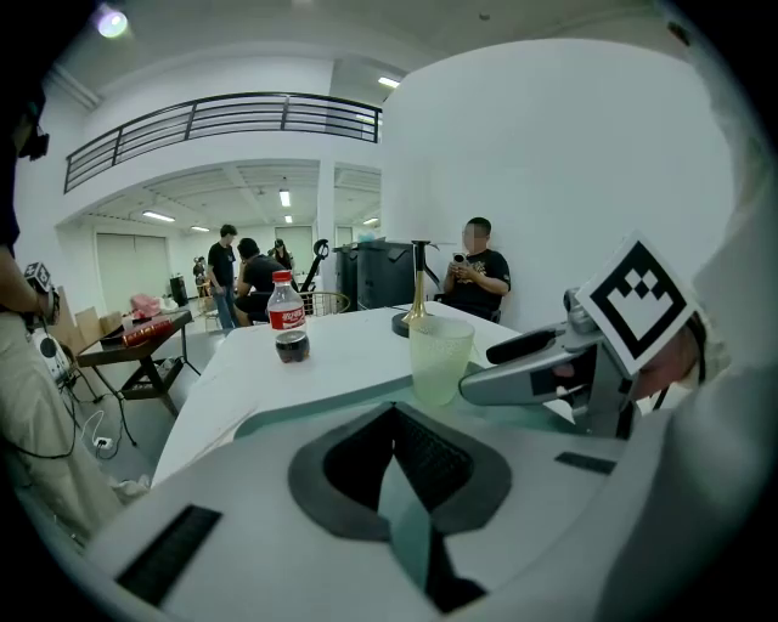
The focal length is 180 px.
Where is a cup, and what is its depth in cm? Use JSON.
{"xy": [441, 341], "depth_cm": 17.9}
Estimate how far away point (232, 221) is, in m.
4.26
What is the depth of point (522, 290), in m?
1.12
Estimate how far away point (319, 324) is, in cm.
48.1
